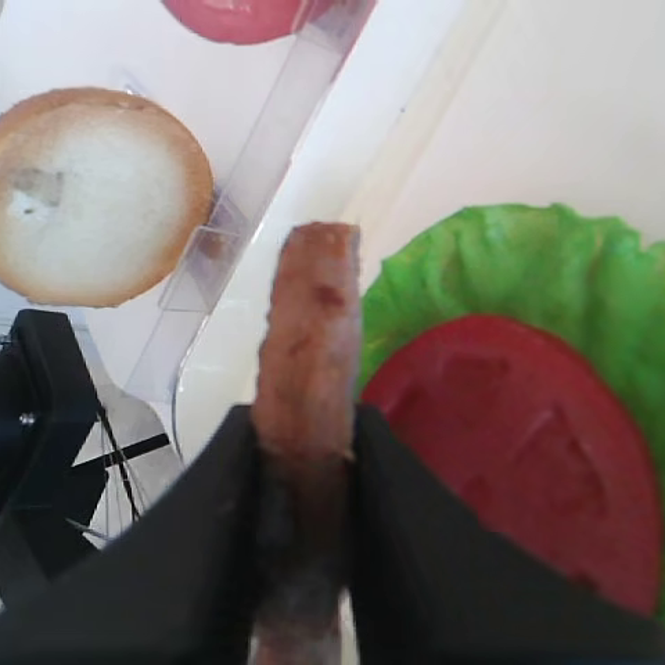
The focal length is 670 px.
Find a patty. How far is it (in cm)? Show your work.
Position in the image: (308, 334)
Edges: (257, 441), (353, 446)
Apparent size = √((353 − 257)² + (446 − 441)²) = 96 px
Actual size ≈ 1.5 cm
Depth = focal length × actual size / apparent size = 670 × 1.5 / 96 = 10.5 cm
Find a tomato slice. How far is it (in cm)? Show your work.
Position in the image: (509, 444)
Edges: (426, 332), (662, 572)
Apparent size = √((662 − 426)² + (572 − 332)²) = 337 px
Actual size ≈ 7.1 cm
Depth = focal length × actual size / apparent size = 670 × 7.1 / 337 = 14.1 cm
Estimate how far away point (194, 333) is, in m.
0.291
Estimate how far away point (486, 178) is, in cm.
19.7
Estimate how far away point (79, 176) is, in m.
0.258
